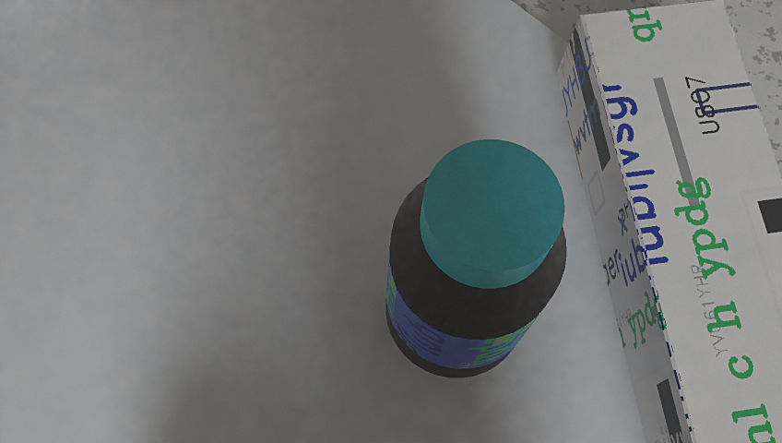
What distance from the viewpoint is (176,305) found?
0.855 ft

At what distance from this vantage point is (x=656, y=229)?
23.4cm

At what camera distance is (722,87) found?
25.0cm

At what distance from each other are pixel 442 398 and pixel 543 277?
2.88 inches

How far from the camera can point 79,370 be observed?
0.830 ft

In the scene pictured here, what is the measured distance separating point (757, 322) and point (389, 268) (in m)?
0.10

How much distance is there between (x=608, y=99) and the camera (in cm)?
24.8

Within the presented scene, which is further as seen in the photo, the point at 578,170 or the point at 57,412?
the point at 578,170

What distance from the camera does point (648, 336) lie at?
23.6cm

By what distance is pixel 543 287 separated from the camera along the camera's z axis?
0.20m

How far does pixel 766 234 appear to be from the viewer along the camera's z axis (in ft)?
0.77

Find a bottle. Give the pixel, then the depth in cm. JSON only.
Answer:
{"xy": [474, 257], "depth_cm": 17.7}

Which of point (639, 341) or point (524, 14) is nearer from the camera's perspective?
point (639, 341)

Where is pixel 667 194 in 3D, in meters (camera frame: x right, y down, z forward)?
(0.077, -0.008, 0.238)

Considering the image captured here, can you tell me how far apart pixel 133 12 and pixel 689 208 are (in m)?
0.20

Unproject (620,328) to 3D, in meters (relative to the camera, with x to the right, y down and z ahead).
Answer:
(0.069, 0.032, 0.259)

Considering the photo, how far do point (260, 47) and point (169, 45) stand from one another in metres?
0.03

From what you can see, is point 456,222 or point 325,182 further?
point 325,182
